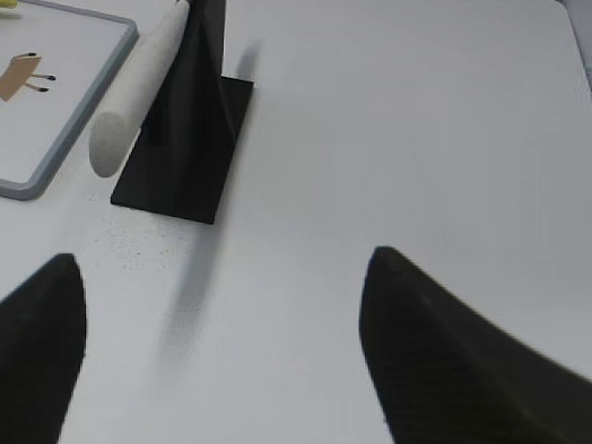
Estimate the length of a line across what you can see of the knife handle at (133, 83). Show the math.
Physical size ~ 2.2 cm
Edge pixels: (117, 75), (156, 94)
Size in the image = sqrt((156 - 117)**2 + (94 - 75)**2) = 43 px
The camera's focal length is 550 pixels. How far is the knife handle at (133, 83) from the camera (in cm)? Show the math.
Distance from the camera = focal length * physical size / size in the image = 550 * 2.2 / 43 = 28.1 cm
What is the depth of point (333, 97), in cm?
50.1
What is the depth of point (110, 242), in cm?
39.1
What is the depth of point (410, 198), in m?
0.43
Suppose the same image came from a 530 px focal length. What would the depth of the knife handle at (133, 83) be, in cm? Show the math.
Distance from the camera = focal length * physical size / size in the image = 530 * 2.2 / 43 = 27.1 cm
